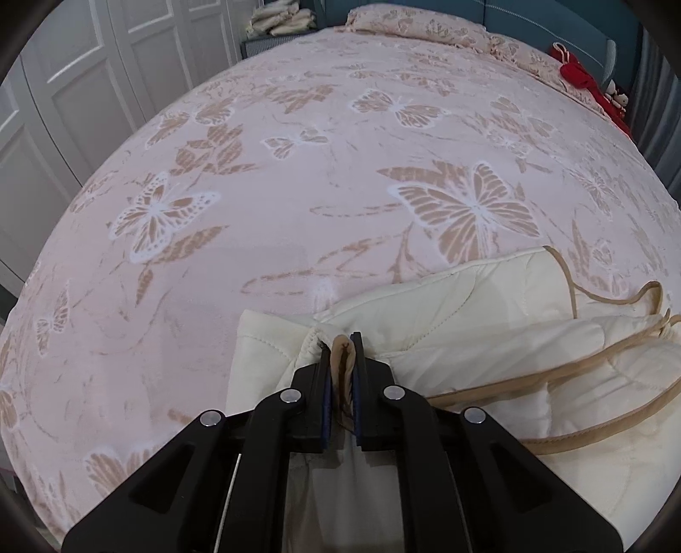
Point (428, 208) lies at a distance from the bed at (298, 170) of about 11.1 cm.
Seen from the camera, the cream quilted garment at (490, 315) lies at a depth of 13.8 cm.
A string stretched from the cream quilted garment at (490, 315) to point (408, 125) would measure 22.7 cm.
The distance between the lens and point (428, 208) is 18.6 cm.
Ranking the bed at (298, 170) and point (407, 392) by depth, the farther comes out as the bed at (298, 170).
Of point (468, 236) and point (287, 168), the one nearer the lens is point (468, 236).
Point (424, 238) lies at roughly 17.1 cm from the camera.
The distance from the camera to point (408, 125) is 25.5 cm.
